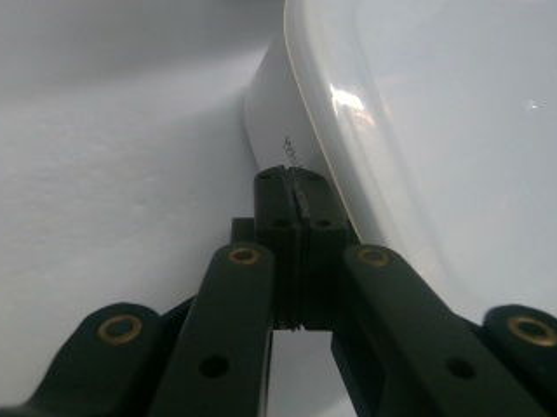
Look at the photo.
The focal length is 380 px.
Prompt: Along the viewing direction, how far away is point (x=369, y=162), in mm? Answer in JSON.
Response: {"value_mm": 87}

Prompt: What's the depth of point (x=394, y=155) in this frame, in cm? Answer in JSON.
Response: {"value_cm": 9.1}

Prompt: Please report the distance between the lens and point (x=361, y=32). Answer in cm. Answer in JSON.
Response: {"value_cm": 9.3}

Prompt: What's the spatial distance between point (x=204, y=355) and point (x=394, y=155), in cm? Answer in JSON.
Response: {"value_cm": 6.3}

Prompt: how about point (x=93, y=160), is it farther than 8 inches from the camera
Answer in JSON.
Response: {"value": false}

